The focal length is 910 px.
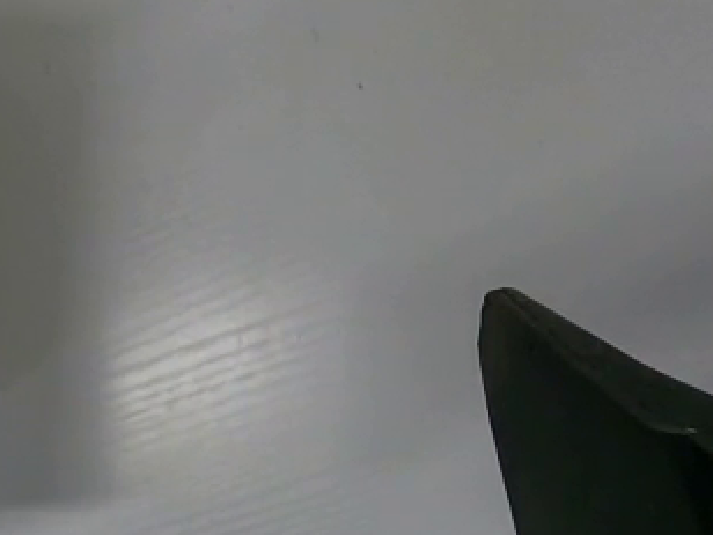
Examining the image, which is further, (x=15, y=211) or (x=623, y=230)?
(x=15, y=211)

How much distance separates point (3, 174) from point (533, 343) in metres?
0.298

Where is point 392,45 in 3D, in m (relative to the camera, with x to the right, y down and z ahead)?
(0.013, -0.086, 0.350)

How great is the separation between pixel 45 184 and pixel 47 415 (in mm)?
94

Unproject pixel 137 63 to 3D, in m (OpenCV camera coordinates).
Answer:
(-0.090, -0.083, 0.360)

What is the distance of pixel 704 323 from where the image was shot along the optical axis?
334 mm

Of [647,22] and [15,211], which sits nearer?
[647,22]

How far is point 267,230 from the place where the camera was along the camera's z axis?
352 millimetres

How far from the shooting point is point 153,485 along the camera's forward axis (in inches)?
13.86

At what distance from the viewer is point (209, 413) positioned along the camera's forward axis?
1.151ft

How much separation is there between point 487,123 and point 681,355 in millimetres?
106

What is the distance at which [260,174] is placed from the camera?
353mm

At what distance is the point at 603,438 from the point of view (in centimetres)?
10.2

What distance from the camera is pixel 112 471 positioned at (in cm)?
35.4

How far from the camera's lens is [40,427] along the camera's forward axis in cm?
35.8

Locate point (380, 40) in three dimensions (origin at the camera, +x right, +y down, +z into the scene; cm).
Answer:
(0.9, -8.8, 35.0)

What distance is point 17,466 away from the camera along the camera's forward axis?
1.175 feet

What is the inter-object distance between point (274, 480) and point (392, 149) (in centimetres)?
13.2

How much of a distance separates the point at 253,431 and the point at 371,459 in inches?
1.78

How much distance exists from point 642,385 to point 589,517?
0.016 metres
